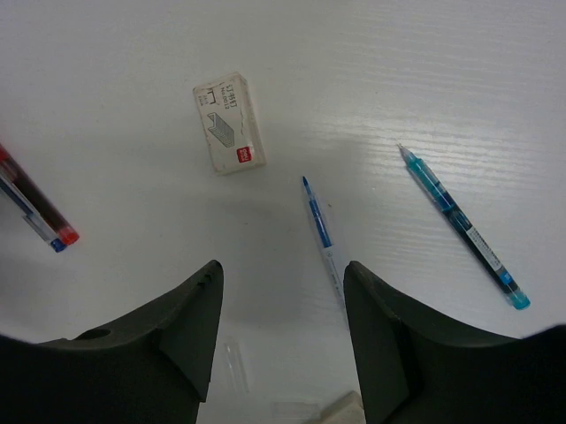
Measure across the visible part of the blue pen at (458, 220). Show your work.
Physical size ≈ 12.3 cm
Endpoints: (399, 144), (525, 307)
Size in pixels = sqrt((525 - 399)^2 + (307 - 144)^2) = 206 px
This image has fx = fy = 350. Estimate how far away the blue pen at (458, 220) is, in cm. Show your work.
Depth = focal length * physical size / size in pixels = 350 * 12.3 / 206 = 20.9 cm
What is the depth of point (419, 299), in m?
0.218
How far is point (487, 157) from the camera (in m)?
0.199
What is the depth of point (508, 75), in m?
0.191
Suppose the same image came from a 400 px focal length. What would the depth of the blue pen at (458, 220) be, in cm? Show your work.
Depth = focal length * physical size / size in pixels = 400 * 12.3 / 206 = 23.9 cm
